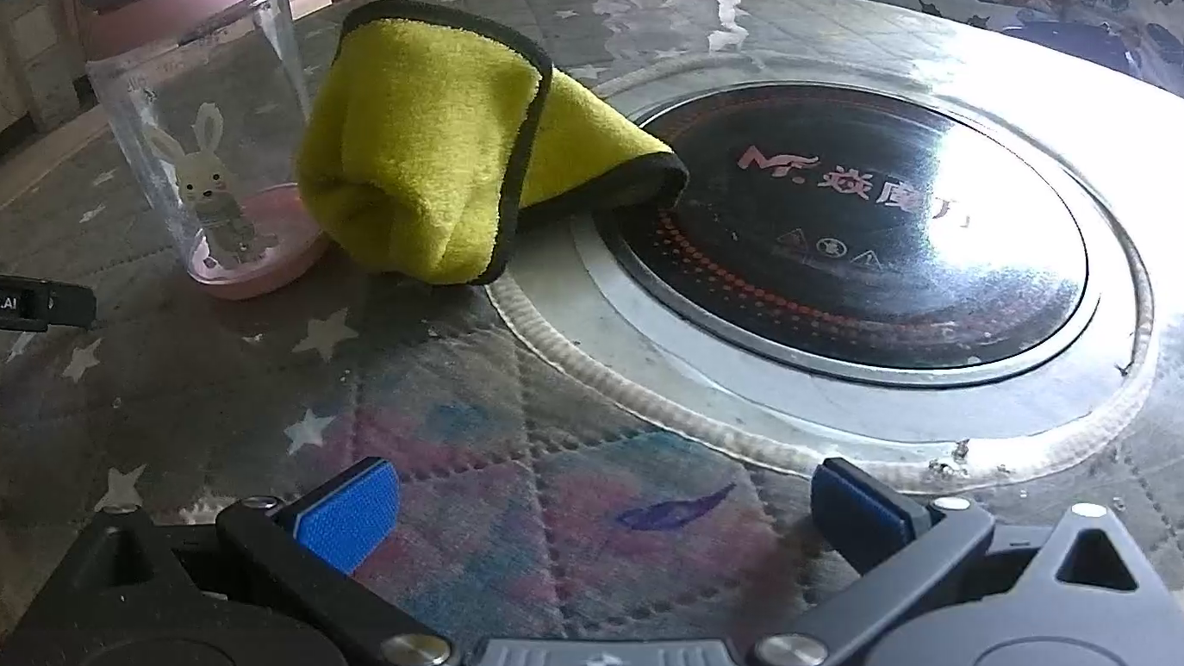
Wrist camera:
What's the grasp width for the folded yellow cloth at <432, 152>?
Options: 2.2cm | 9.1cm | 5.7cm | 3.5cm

9.1cm

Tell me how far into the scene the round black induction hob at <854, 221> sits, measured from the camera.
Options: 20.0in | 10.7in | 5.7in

10.7in

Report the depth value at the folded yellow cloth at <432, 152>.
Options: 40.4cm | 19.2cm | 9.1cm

19.2cm

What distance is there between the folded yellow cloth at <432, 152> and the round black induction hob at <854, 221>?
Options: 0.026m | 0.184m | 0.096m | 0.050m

0.184m

